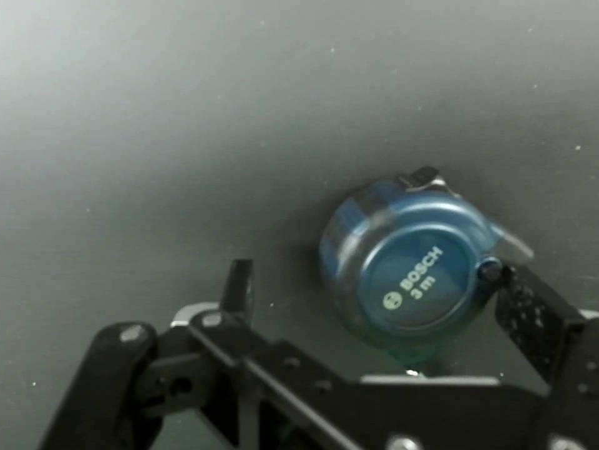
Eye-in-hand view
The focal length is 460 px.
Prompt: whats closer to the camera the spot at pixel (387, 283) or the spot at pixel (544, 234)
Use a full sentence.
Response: Of the spot at pixel (387, 283) and the spot at pixel (544, 234), nearest the camera position is the spot at pixel (387, 283).

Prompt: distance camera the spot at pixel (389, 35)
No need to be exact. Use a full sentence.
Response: The range from the camera to the spot at pixel (389, 35) is 16 centimetres.

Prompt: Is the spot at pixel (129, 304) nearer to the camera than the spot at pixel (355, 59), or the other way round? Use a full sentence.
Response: Of the two, the spot at pixel (355, 59) and the spot at pixel (129, 304), the one nearest the camera is the spot at pixel (355, 59).

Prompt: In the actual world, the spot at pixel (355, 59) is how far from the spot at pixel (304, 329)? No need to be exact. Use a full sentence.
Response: The Euclidean distance from the spot at pixel (355, 59) to the spot at pixel (304, 329) measures 11 centimetres.

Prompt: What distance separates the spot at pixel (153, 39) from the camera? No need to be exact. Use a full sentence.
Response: The depth of the spot at pixel (153, 39) is 16 centimetres.

